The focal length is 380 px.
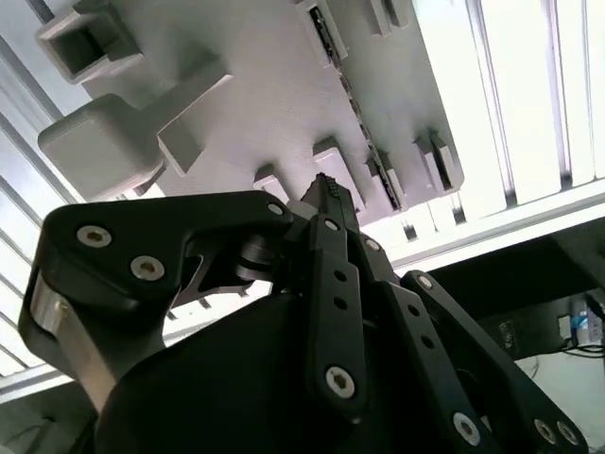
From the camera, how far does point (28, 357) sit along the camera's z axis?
40.2 cm

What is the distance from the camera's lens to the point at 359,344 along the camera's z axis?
7.6cm

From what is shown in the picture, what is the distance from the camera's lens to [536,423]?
3.18 inches

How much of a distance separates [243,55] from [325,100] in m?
0.058

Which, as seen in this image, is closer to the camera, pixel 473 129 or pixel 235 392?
pixel 235 392

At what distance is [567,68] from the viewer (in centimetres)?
23.2

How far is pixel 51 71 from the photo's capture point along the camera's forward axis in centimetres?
24.3

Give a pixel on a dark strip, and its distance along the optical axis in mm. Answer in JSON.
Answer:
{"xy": [368, 141], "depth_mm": 253}

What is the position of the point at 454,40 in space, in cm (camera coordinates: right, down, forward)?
(9.3, -11.2, 22.6)

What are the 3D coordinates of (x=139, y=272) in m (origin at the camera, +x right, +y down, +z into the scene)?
(-0.032, 0.010, 0.073)

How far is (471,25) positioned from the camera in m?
0.221

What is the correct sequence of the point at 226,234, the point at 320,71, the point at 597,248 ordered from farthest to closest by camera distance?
1. the point at 597,248
2. the point at 320,71
3. the point at 226,234

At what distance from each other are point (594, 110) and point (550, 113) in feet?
0.091

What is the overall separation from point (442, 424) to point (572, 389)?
5.205 ft

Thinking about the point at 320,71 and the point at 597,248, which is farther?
the point at 597,248

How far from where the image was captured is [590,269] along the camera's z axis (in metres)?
1.092

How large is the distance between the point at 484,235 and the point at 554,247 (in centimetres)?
99.8

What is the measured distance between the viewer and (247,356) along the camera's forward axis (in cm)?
7.1
